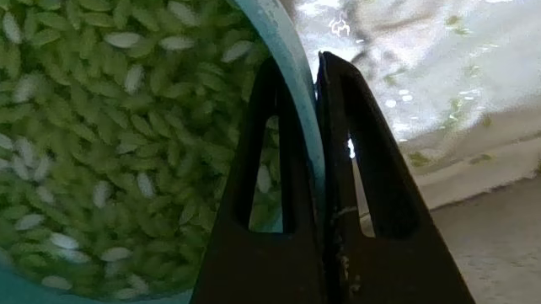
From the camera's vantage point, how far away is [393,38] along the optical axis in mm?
367

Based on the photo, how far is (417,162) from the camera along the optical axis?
1.286 feet

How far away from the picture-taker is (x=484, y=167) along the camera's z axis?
393 millimetres

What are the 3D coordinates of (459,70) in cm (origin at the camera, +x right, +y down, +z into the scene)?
(13.0, -5.7, 37.3)

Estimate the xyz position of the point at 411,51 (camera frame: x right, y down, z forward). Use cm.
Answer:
(9.6, -6.9, 37.0)

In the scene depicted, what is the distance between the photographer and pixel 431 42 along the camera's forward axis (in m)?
0.367

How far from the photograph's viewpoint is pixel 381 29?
14.41 inches

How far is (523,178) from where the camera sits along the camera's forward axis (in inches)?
15.54

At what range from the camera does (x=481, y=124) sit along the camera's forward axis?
38.4 cm

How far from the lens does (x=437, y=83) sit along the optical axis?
377 mm

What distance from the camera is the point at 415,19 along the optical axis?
1.189 feet
